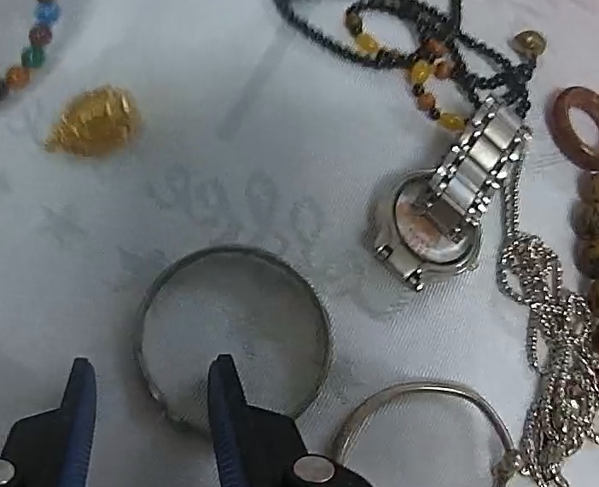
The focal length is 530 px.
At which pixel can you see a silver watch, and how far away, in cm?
[446,204], 12.0 cm

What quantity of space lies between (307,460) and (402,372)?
45 mm

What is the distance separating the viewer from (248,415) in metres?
0.097

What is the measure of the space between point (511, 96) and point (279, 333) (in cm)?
10.0

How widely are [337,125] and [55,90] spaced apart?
0.273ft

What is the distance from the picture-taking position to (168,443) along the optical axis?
11.0 centimetres

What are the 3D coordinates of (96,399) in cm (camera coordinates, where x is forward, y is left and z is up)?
(11.1, 4.5, -3.7)

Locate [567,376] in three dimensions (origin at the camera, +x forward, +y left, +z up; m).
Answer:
(0.122, -0.073, -0.033)

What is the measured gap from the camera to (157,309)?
120 mm

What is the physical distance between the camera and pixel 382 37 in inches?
6.06

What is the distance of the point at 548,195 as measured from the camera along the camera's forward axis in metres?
0.140

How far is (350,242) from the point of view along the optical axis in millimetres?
130

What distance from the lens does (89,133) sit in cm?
13.1

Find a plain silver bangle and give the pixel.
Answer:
(233, 319)

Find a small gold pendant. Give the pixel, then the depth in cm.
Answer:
(96, 120), 13.1 cm

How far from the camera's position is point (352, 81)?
0.481 ft

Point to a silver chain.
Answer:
[553, 340]

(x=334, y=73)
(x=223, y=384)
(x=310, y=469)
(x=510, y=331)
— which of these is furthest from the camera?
(x=334, y=73)

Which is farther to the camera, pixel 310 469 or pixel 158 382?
pixel 158 382

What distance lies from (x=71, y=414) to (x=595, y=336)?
13.0cm

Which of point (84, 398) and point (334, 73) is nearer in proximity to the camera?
point (84, 398)
